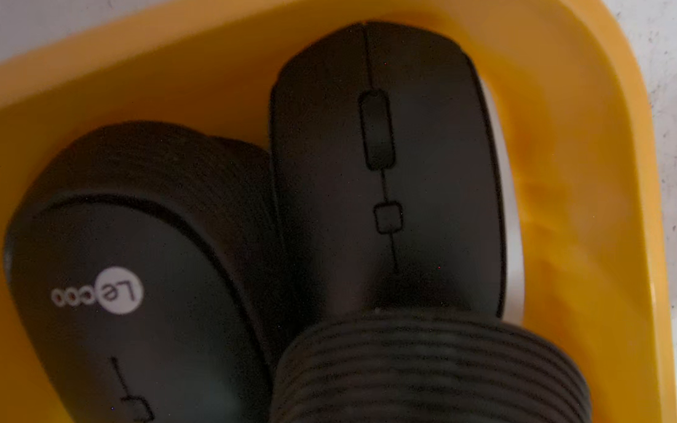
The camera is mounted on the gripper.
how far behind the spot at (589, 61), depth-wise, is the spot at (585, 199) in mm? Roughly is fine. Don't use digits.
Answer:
thirty-one millimetres
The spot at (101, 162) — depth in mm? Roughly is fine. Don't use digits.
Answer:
ninety-three millimetres
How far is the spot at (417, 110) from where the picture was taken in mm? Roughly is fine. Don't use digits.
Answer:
ninety-five millimetres
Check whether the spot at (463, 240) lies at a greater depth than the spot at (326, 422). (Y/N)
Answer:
Y
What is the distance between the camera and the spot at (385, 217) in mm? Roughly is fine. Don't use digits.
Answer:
ninety-five millimetres
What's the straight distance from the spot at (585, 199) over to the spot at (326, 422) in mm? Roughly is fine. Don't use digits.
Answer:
one hundred one millimetres
